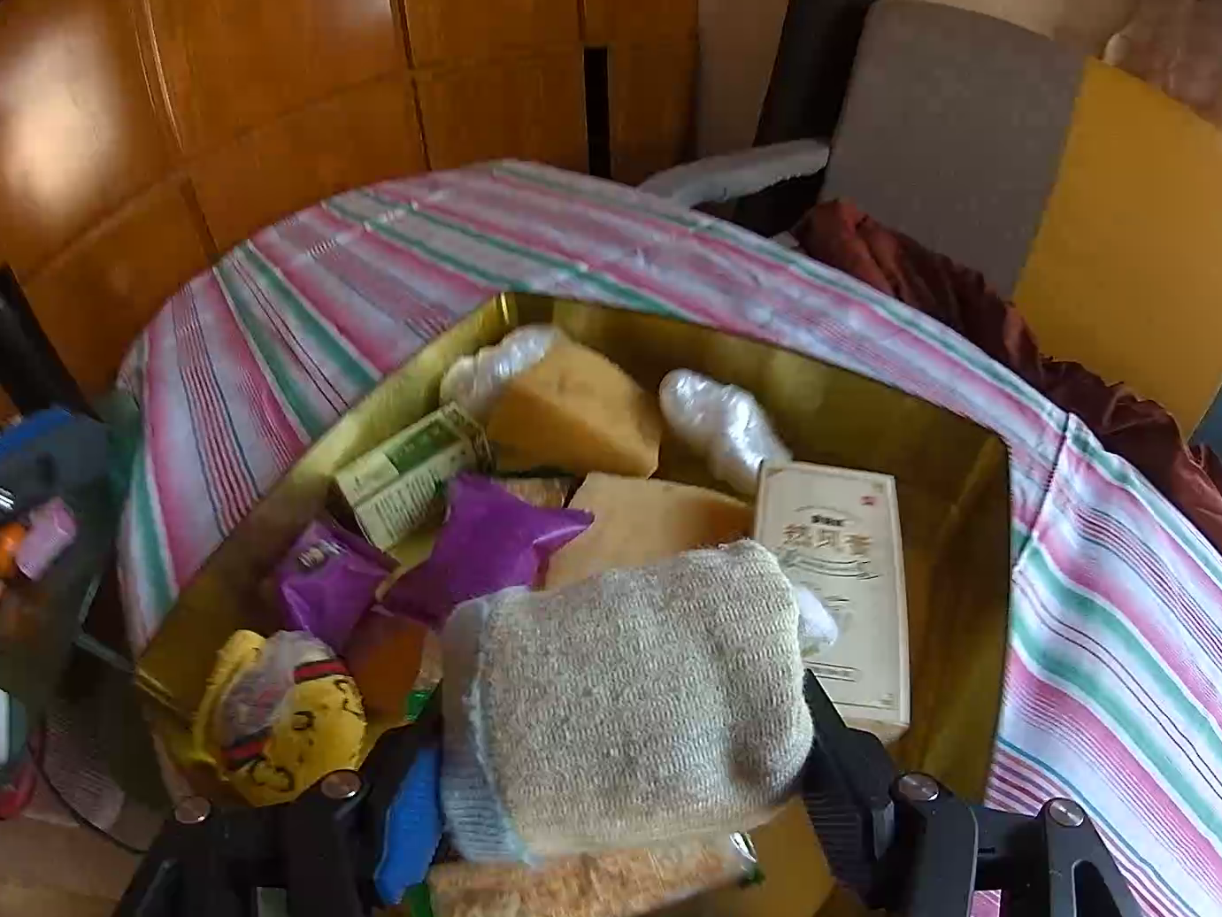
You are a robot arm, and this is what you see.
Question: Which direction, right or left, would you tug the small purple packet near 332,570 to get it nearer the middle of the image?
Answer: right

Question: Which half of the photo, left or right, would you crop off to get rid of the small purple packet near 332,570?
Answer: left

